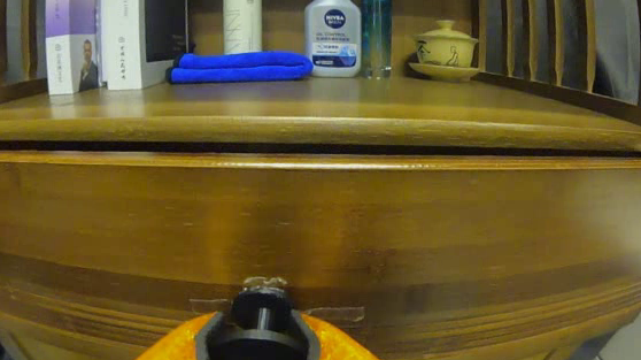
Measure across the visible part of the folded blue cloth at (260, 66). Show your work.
Physical size ≈ 13.3 cm
Edges: (172, 68), (312, 65)
Size in the image = √((312 − 172)² + (68 − 65)²) = 140 px
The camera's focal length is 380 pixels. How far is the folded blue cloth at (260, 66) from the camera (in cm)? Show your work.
Distance from the camera = focal length × physical size ÷ size in the image = 380 × 13.3 ÷ 140 = 36.1 cm
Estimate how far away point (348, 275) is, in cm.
14.6
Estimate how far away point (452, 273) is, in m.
0.143
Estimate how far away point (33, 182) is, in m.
0.148
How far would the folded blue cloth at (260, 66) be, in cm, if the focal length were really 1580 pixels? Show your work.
Distance from the camera = focal length × physical size ÷ size in the image = 1580 × 13.3 ÷ 140 = 150.1 cm
